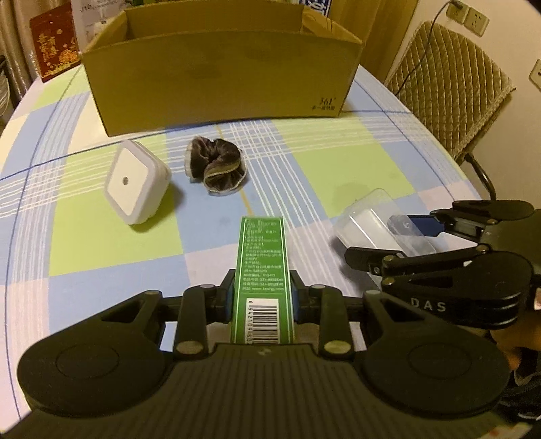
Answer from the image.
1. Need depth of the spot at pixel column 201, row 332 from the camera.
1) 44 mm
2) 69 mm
2)
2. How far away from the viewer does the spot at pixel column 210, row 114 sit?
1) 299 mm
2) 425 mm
1)
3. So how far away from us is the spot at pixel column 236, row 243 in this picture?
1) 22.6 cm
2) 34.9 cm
1)
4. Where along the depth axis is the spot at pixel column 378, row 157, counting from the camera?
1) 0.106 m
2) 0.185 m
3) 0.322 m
3)
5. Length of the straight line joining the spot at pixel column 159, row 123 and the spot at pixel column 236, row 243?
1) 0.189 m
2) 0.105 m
1)
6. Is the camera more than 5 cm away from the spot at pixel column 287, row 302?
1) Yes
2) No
1)
